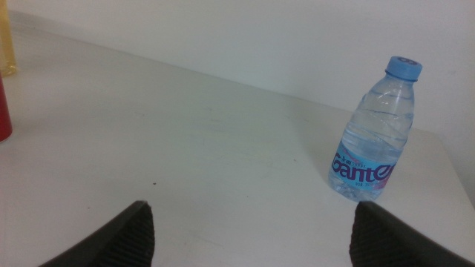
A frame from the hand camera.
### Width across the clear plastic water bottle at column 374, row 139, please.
Approximately 0.059 meters.

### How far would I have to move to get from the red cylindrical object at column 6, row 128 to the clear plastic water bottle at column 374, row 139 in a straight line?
0.411 meters or so.

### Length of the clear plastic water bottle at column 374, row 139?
0.164 meters or so.

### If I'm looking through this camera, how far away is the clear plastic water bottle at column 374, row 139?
0.352 meters.

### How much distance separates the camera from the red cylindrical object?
It's roughly 0.388 meters from the lens.

